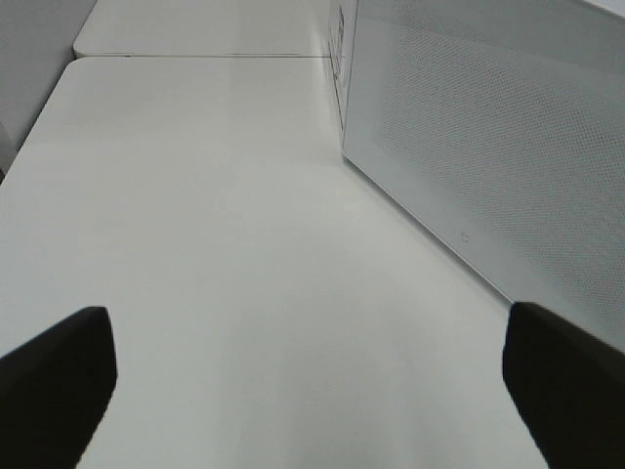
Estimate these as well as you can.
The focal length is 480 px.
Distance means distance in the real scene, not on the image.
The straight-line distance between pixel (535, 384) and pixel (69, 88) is 620mm.
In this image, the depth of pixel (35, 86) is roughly 552mm.
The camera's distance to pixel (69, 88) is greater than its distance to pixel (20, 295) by 214mm.
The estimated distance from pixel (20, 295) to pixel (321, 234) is 242mm.
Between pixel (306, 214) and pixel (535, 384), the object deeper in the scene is pixel (306, 214).
